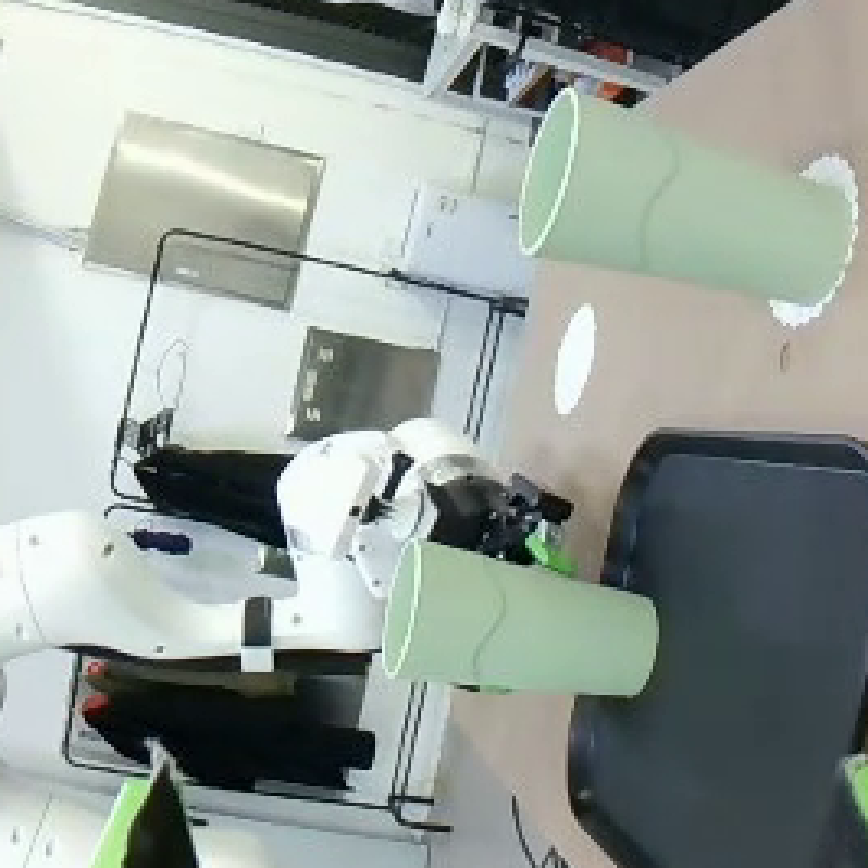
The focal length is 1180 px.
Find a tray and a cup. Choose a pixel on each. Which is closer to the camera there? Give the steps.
Tray: at (758, 540), depth ≈ 61.5 cm
Cup: at (474, 621), depth ≈ 68.0 cm
Depths: 61.5 < 68.0
Closer to the camera: tray
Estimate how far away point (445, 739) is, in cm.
438.8
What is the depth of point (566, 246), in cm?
59.0
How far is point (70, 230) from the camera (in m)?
4.146
